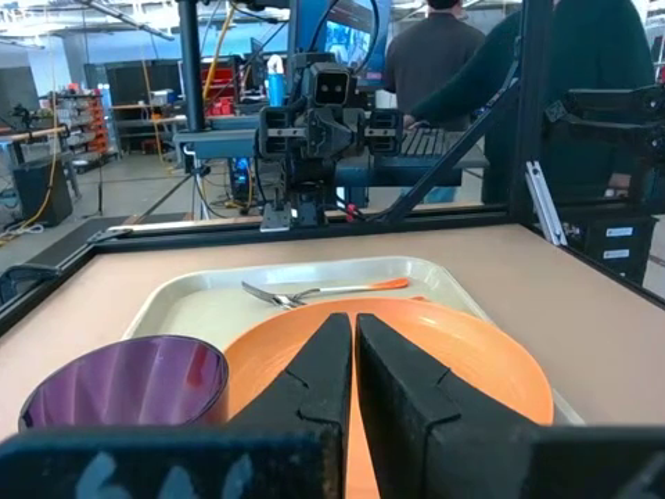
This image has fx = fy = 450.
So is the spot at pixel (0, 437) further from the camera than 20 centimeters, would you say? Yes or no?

yes

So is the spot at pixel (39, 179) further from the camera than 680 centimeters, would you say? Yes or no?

no

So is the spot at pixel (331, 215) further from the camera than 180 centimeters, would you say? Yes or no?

no

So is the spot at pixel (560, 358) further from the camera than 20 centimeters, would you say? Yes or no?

yes

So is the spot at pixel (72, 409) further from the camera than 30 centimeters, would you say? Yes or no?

no

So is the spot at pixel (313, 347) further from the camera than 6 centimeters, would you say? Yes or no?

yes

